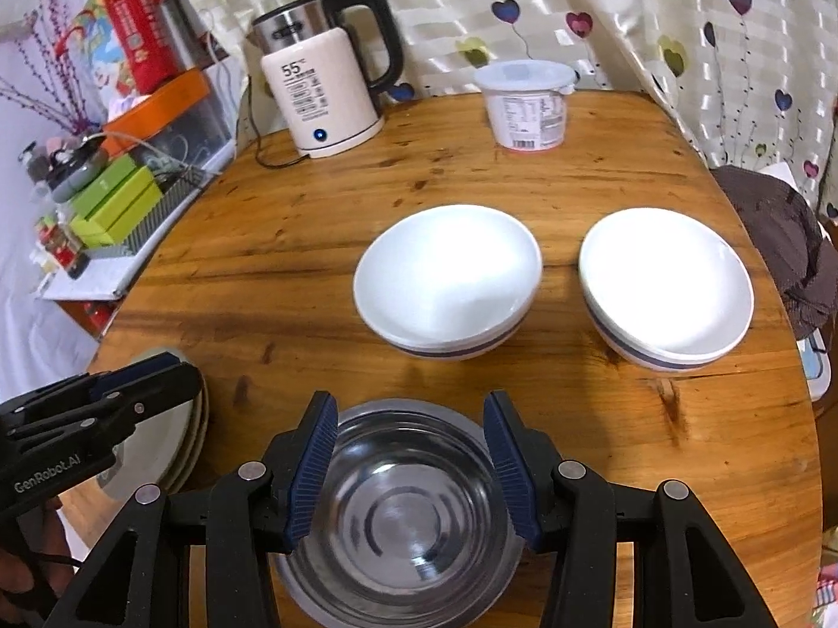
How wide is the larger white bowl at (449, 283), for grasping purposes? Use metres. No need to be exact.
About 0.11m, judging by the image.
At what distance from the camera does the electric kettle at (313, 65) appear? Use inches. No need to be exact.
That's 15in.
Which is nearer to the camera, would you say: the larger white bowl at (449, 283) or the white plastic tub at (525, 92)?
It looks like the larger white bowl is nearer.
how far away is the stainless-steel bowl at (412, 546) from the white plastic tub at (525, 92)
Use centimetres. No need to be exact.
I get 39cm.
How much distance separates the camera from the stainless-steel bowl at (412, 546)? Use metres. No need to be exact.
About 0.17m from the camera.
